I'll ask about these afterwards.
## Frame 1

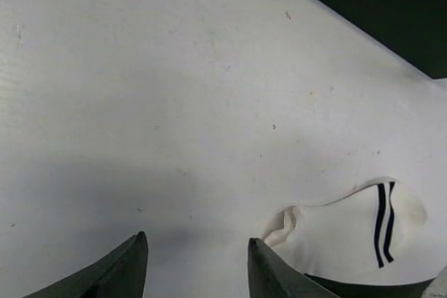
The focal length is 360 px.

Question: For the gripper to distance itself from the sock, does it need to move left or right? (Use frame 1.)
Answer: Left.

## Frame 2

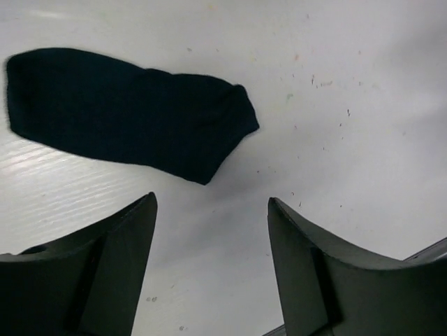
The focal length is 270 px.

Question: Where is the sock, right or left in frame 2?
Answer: Left.

